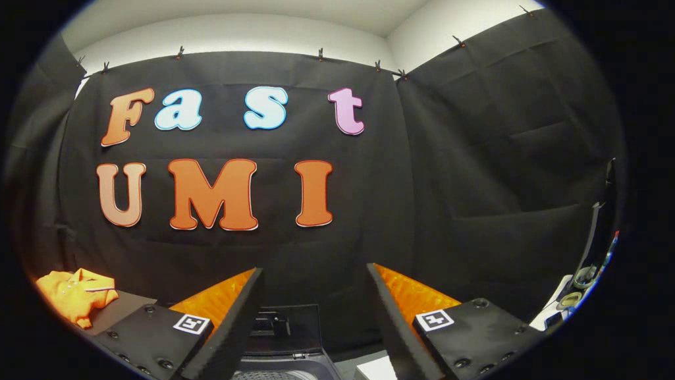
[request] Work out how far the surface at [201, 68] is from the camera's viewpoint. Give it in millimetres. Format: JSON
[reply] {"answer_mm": 733}
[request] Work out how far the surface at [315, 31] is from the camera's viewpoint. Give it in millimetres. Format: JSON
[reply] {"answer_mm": 1555}
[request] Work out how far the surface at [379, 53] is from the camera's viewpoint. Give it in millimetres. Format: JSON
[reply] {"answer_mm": 1832}
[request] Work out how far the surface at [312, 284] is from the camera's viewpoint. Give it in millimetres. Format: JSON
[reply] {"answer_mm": 881}
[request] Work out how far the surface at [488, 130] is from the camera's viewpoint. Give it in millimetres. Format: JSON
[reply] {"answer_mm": 786}
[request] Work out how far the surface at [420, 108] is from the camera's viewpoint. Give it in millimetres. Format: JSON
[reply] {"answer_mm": 1107}
